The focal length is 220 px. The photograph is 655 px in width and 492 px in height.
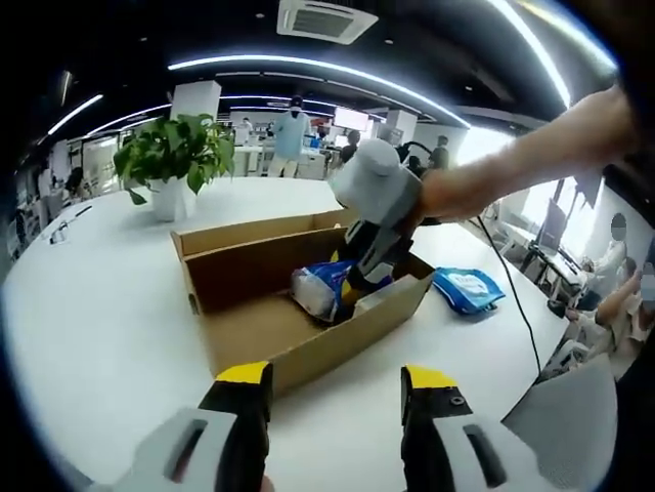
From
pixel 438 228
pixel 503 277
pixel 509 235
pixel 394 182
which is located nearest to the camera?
pixel 394 182

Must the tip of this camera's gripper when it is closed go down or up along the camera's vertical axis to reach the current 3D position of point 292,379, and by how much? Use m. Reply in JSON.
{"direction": "down", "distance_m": 0.055}

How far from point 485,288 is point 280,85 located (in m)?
5.954

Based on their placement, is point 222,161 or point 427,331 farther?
point 222,161

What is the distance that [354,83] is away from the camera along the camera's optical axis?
3420 millimetres

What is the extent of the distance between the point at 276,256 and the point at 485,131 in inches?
210.32

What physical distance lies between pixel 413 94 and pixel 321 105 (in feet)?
9.241

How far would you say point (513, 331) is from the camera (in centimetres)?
32.7

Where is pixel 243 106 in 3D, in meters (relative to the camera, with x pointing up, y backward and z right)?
(4.513, -4.400, -2.665)

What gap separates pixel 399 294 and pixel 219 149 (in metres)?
0.551

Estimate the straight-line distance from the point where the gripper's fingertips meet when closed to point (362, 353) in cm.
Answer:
14.9

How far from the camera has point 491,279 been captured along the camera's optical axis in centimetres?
40.8

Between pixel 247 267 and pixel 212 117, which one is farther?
pixel 212 117

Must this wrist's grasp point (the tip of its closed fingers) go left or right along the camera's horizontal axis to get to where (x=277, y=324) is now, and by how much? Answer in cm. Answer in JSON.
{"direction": "left", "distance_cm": 7.5}

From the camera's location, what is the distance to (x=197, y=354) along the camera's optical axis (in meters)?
0.201

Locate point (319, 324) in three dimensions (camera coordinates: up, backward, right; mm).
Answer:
(-77, -280, -24)

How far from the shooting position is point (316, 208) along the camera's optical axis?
26.90 inches

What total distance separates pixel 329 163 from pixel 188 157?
2.829 m

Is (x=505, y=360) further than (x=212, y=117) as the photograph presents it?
No

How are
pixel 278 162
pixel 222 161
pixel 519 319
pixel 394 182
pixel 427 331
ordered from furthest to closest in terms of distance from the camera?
pixel 278 162, pixel 222 161, pixel 519 319, pixel 427 331, pixel 394 182

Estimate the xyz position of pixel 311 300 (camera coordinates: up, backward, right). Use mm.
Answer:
(-45, -277, -34)

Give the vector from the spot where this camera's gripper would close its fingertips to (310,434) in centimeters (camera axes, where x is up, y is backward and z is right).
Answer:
(-10.9, -3.5, -2.3)

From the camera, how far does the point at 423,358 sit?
26.0cm

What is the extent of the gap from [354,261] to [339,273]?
0.092 feet

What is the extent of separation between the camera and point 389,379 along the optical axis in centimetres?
22.7

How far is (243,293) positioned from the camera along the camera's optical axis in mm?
279

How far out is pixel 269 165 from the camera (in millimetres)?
2574
